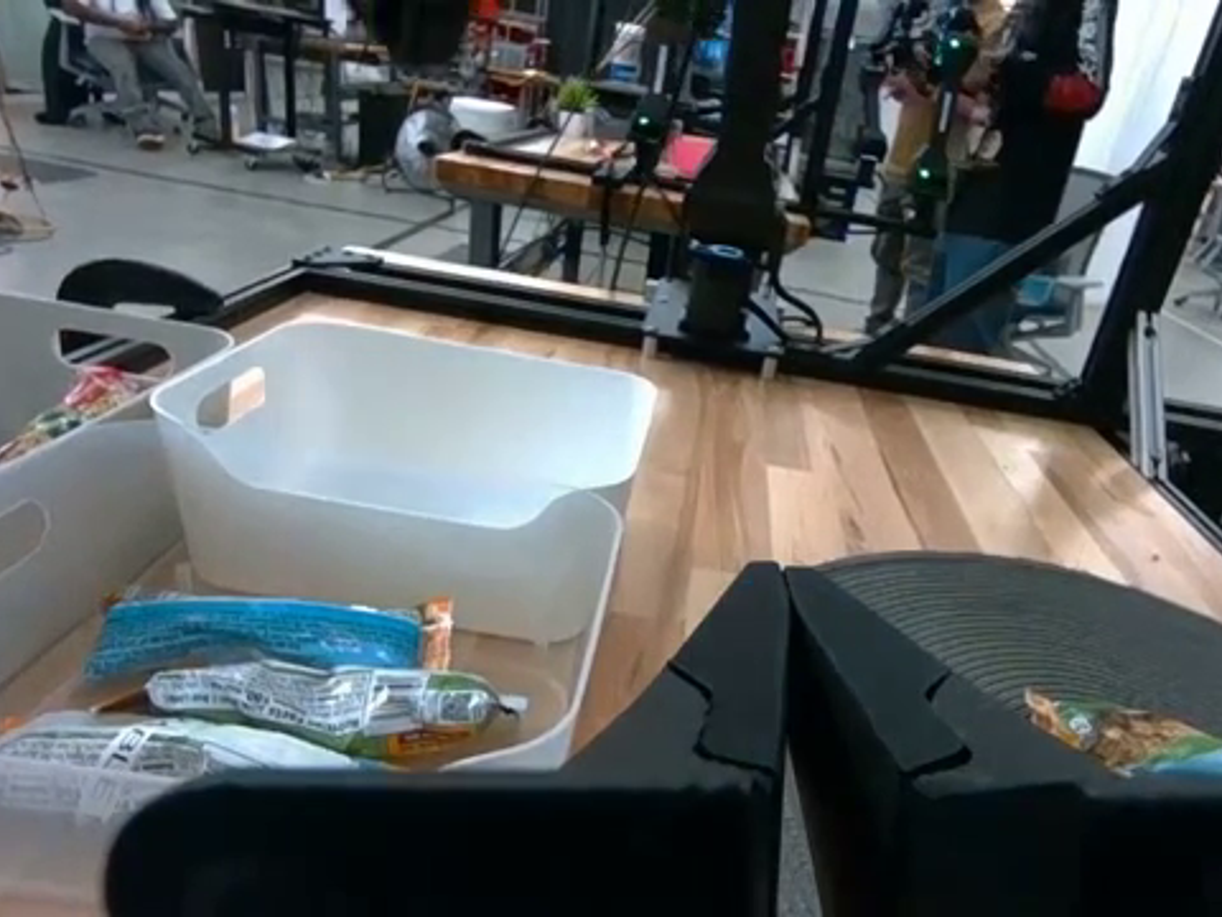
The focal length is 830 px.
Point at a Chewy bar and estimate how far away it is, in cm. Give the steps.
Pixel: (383, 714)
Edges: (150, 702), (491, 718)
Size in the image = √((491 − 150)² + (718 − 702)²) = 341 px
Actual size ≈ 10.4 cm
Distance from the camera = focal length × actual size / size in the image = 830 × 10.4 / 341 = 25.3 cm
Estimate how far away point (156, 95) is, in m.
4.029
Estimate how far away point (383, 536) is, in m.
0.322
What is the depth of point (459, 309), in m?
0.766
